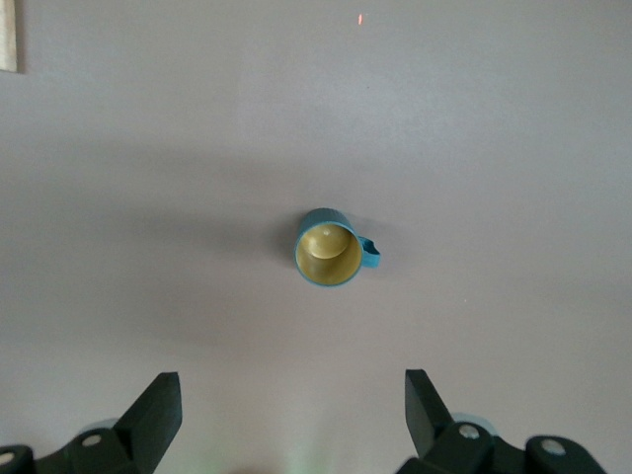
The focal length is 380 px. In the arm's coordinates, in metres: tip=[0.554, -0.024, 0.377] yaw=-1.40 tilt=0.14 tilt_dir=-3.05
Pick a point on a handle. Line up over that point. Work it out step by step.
Handle: pixel (371, 256)
Spot straight below the gripper: (310, 216)
Error right in the picture ≈ 0.076 m
Error up in the picture ≈ -0.043 m
Picture right, in the arm's axes = (cos(yaw), sin(yaw)) = (cos(-1.40), sin(-1.40)) = (0.170, -0.985)
Picture up, in the arm's axes = (-sin(yaw), cos(yaw)) = (0.985, 0.170)
Move = error right × picture right + error up × picture up = 0.076 × (0.170, -0.985) + (-0.043) × (0.985, 0.170) = (-0.029, -0.082) m
New position = tip + move = (0.554, -0.024) + (-0.029, -0.082) = (0.525, -0.106) m
Distance to move = √((-0.029)² + (-0.082)²) = 0.087 m
Lined up before moving (within 0.02 m)? 0.087 ≥ 0.02, so no
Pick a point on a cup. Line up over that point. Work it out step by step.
Cup: pixel (330, 252)
Spot straight below the gripper: (310, 216)
Error right in the picture ≈ 0.026 m
Error up in the picture ≈ -0.058 m
Picture right, in the arm's axes = (cos(yaw), sin(yaw)) = (cos(-1.40), sin(-1.40)) = (0.170, -0.985)
Picture up, in the arm's axes = (-sin(yaw), cos(yaw)) = (0.985, 0.170)
Move = error right × picture right + error up × picture up = 0.026 × (0.170, -0.985) + (-0.058) × (0.985, 0.170) = (-0.053, -0.035) m
New position = tip + move = (0.554, -0.024) + (-0.053, -0.035) = (0.501, -0.059) m
Distance to move = √((-0.053)² + (-0.035)²) = 0.064 m
Lined up before moving (within 0.02 m)? 0.064 ≥ 0.02, so no
